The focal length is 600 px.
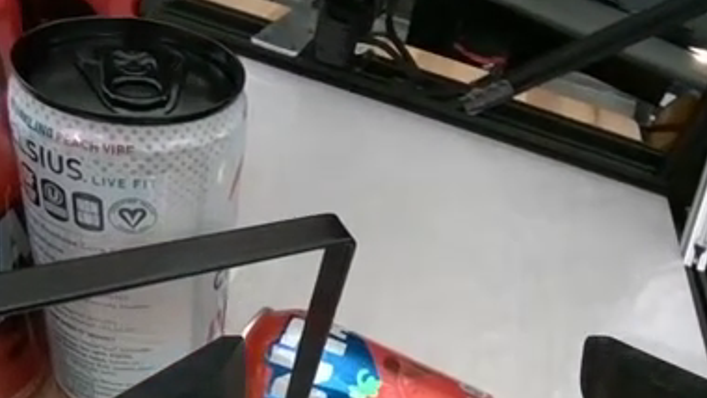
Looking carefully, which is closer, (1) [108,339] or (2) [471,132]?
(1) [108,339]

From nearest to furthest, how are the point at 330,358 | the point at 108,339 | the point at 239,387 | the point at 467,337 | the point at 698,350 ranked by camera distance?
the point at 239,387, the point at 108,339, the point at 330,358, the point at 467,337, the point at 698,350

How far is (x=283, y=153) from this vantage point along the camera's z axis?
0.504 m

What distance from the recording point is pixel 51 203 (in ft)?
0.470

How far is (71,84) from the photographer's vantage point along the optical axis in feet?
0.461

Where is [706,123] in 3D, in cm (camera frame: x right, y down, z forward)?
(32.1, -6.8, 55.2)

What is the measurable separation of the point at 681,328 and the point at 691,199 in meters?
0.187

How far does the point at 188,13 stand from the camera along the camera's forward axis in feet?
2.157

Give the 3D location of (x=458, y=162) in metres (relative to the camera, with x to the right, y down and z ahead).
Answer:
(0.096, -0.032, 0.556)

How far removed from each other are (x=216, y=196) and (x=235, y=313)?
0.702ft

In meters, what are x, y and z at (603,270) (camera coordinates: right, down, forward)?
(0.198, 0.057, 0.472)

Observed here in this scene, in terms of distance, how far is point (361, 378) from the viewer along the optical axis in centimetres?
25.5

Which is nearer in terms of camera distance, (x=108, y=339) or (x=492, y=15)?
(x=108, y=339)

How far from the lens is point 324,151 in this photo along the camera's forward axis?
0.521 metres

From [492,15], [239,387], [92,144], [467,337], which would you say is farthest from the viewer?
[492,15]

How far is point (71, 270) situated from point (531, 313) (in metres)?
0.351

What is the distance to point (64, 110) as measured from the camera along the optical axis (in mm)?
131

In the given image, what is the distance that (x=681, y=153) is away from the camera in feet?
1.880

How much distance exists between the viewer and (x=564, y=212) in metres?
0.528

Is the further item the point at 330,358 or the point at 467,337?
the point at 467,337

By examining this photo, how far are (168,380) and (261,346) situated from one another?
184 millimetres

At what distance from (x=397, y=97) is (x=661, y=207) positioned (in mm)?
276

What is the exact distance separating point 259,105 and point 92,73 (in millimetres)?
419
